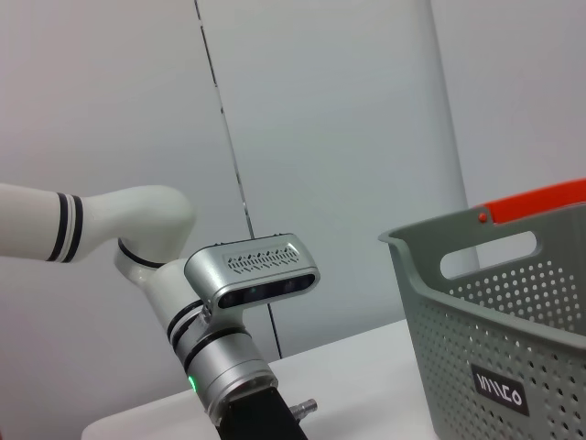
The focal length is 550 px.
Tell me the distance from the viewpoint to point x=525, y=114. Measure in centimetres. 76.5 cm
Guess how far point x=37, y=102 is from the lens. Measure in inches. 30.9 in
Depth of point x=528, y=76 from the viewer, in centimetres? 74.4 cm
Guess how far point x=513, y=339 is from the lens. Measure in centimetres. 34.2 cm
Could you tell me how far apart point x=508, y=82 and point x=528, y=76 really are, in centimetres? 3.7 cm
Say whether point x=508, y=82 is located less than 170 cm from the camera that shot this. yes
